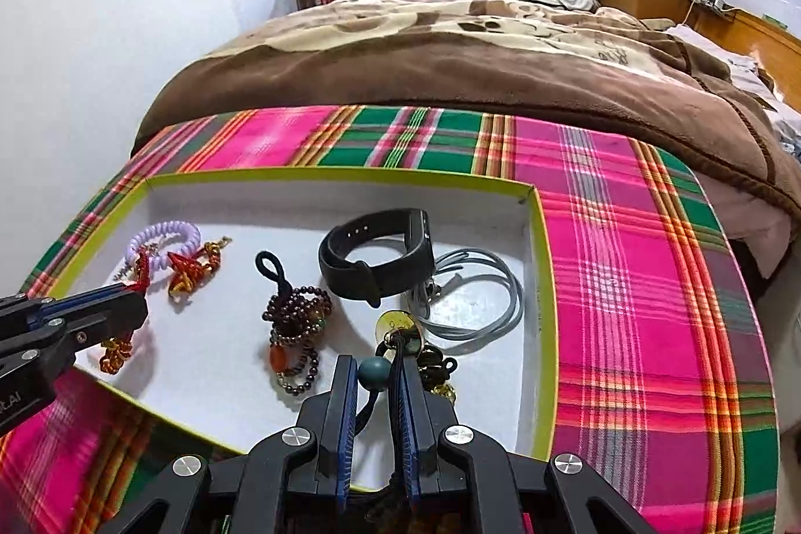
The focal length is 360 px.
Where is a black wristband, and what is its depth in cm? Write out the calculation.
Pixel: (357, 279)
Edges: (325, 279), (429, 237)
Size in pixels = sqrt((429 - 325)^2 + (279 - 237)^2) = 112 px
Physical size ≈ 4.7 cm
Distance from the camera = focal length * physical size / size in pixels = 360 * 4.7 / 112 = 15.1 cm
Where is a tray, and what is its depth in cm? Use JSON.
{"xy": [196, 371], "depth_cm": 15.5}
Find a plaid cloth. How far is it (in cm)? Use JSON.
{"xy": [665, 402], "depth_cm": 11.3}
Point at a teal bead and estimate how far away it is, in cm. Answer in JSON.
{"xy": [373, 371], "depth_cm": 11.8}
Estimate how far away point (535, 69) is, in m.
0.54
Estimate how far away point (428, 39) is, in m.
0.65
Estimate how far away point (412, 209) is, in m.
0.18
